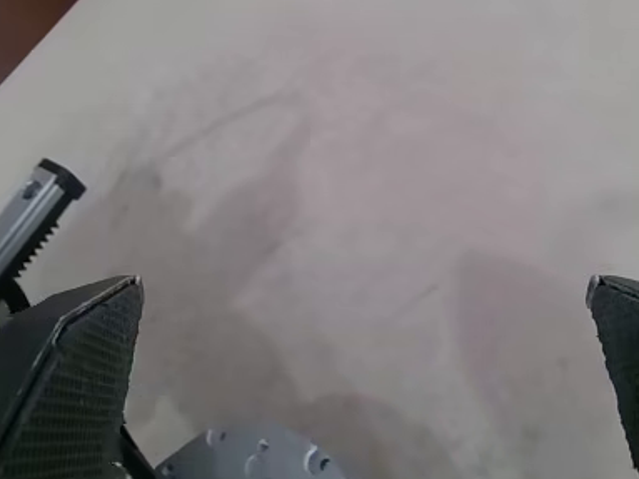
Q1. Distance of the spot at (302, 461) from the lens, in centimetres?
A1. 16.4

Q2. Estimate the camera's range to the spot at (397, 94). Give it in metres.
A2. 0.277

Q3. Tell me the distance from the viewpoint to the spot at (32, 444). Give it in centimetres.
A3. 6.3

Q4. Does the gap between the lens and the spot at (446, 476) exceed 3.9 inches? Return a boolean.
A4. true

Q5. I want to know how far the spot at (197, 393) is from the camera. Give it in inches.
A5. 9.8

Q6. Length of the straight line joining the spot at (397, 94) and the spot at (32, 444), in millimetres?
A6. 236

